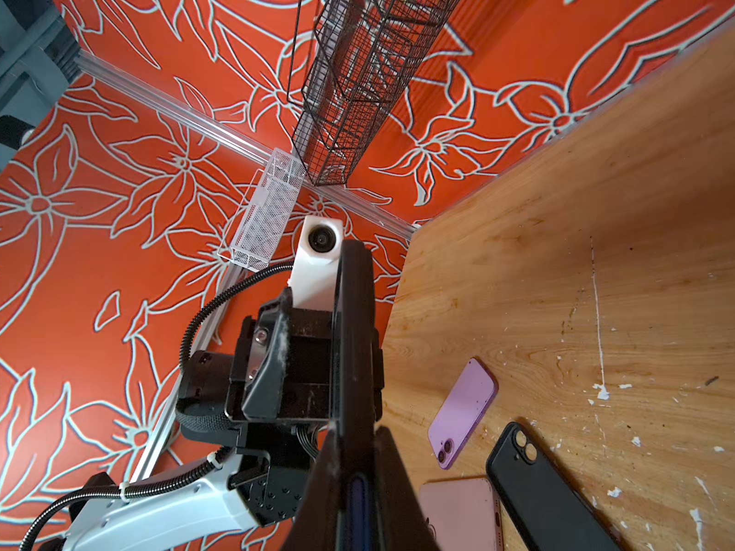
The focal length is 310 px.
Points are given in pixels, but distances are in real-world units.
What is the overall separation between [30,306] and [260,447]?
0.715 meters

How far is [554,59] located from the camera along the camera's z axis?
432 millimetres

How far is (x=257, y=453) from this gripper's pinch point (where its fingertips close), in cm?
20.5

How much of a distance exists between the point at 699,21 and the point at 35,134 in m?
1.176

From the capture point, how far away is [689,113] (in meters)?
0.328

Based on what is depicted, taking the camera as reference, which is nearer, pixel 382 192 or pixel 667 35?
pixel 667 35

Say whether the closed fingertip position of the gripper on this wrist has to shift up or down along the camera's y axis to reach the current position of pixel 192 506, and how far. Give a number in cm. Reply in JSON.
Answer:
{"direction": "down", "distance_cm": 14.0}

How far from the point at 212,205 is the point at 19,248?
385 millimetres

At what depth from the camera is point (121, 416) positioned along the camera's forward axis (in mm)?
647

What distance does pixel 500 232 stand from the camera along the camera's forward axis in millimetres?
544

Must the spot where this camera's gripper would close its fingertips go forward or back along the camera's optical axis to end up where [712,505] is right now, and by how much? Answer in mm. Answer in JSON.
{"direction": "forward", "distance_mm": 126}

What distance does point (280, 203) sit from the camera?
71.9 centimetres

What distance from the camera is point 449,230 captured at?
0.726 metres

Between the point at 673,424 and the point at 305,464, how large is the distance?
0.967 ft

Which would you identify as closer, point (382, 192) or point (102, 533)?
point (102, 533)

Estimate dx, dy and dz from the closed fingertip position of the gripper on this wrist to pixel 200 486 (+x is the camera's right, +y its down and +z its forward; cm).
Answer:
(-14.2, 12.3, 17.4)

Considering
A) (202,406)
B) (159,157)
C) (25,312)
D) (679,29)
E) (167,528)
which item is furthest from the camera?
(159,157)

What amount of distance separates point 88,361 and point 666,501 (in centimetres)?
90.5

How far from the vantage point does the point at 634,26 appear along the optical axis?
37.5 centimetres

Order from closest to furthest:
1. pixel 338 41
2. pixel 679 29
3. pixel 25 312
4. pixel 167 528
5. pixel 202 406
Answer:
pixel 202 406 → pixel 167 528 → pixel 679 29 → pixel 338 41 → pixel 25 312

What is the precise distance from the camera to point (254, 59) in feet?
1.900

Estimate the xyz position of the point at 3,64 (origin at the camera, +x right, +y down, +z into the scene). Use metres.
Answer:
(-2.212, -1.202, 1.783)

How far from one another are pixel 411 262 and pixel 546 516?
1.979 ft

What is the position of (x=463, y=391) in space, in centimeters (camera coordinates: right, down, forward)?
(14.3, 16.2, 47.4)

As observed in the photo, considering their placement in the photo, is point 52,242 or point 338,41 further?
point 52,242

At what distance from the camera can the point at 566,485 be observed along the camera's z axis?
0.976 ft

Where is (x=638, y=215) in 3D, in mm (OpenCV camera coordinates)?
(290, -61, 337)
